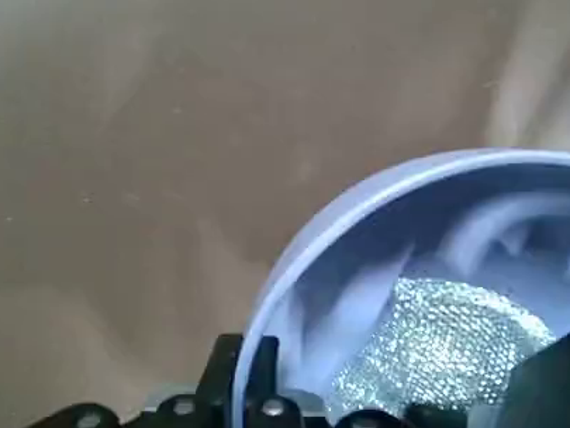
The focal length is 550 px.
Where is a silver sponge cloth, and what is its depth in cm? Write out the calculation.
Pixel: (444, 341)
Endpoints: (439, 408), (442, 280)
Size in the image = √((442 - 439)² + (408 - 280)²) = 128 px
True size ≈ 4.2 cm
Depth = focal length × true size / size in the image = 550 × 4.2 / 128 = 18.0 cm
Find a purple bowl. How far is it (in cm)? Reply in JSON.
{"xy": [486, 196], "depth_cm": 15.2}
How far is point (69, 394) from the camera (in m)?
0.192
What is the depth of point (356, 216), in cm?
11.8
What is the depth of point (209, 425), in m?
0.108
